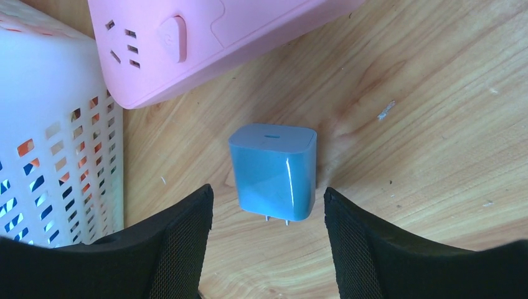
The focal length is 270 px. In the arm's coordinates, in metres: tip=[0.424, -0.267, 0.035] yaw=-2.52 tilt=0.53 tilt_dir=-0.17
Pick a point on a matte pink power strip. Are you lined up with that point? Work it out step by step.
Matte pink power strip: pixel (249, 31)
Where the gripper would land: (267, 185)
Offset right in the image ≈ 0.007 m, ignoring height (the point only appears left of the landing spot because of the viewpoint)
Offset up in the image ≈ 0.081 m
Image right, in the arm's axes = (cos(yaw), sin(yaw)) = (cos(-2.52), sin(-2.52)) = (-0.813, -0.582)
Image up, in the arm's axes = (-sin(yaw), cos(yaw)) = (0.582, -0.813)
Move = offset right · image right + offset up · image up = 0.007 · (-0.813, -0.582) + 0.081 · (0.582, -0.813) = (0.041, -0.070) m
New position = tip + move = (0.424, -0.267) + (0.041, -0.070) = (0.465, -0.337) m
Distance to move = √(0.041² + (-0.070)²) = 0.081 m
Lined up (within 0.02 m)? 0.081 ≥ 0.02, so no
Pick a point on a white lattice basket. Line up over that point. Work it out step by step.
White lattice basket: pixel (56, 143)
Where the gripper would land: (267, 185)
Offset right in the image ≈ -0.083 m
Offset up in the image ≈ 0.031 m
Image right, in the arm's axes = (cos(yaw), sin(yaw)) = (cos(-2.52), sin(-2.52)) = (-0.813, -0.582)
Image up, in the arm's axes = (-sin(yaw), cos(yaw)) = (0.582, -0.813)
Move = offset right · image right + offset up · image up = -0.083 · (-0.813, -0.582) + 0.031 · (0.582, -0.813) = (0.086, 0.023) m
New position = tip + move = (0.424, -0.267) + (0.086, 0.023) = (0.510, -0.244) m
Distance to move = √(0.086² + 0.023²) = 0.089 m
Lined up before moving (within 0.02 m)? 0.089 ≥ 0.02, so no
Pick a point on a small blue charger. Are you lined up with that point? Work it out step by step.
Small blue charger: pixel (274, 171)
Where the gripper would land: (267, 185)
Offset right in the image ≈ 0.010 m
Offset up in the image ≈ 0.020 m
Image right, in the arm's axes = (cos(yaw), sin(yaw)) = (cos(-2.52), sin(-2.52)) = (-0.813, -0.582)
Image up, in the arm's axes = (-sin(yaw), cos(yaw)) = (0.582, -0.813)
Move = offset right · image right + offset up · image up = 0.010 · (-0.813, -0.582) + 0.020 · (0.582, -0.813) = (0.004, -0.022) m
New position = tip + move = (0.424, -0.267) + (0.004, -0.022) = (0.428, -0.289) m
Distance to move = √(0.004² + (-0.022)²) = 0.022 m
Lined up (within 0.02 m)? 0.022 ≥ 0.02, so no
